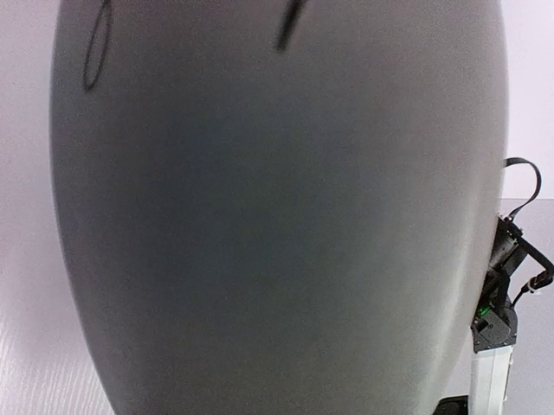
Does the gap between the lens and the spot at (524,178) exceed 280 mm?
yes
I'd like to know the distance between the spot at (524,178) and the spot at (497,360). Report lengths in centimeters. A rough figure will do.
It comes to 66 cm.
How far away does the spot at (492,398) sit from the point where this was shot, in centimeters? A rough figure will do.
It's 28 cm away.
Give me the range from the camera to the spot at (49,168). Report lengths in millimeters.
Estimated at 141 mm.
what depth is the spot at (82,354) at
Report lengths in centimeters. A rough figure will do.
The depth is 15 cm.
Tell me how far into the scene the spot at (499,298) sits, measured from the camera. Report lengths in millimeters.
Looks like 254 mm.
